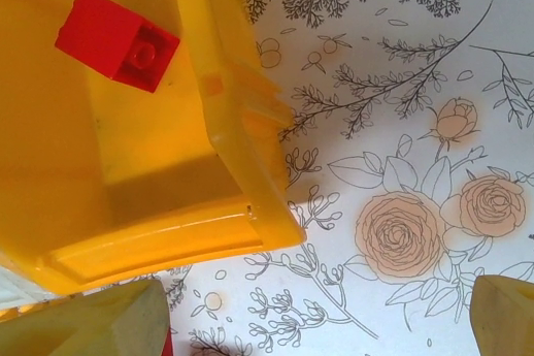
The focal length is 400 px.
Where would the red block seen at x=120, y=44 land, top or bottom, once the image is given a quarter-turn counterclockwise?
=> Bottom.
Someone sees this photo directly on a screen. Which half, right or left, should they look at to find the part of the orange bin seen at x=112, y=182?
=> Left.
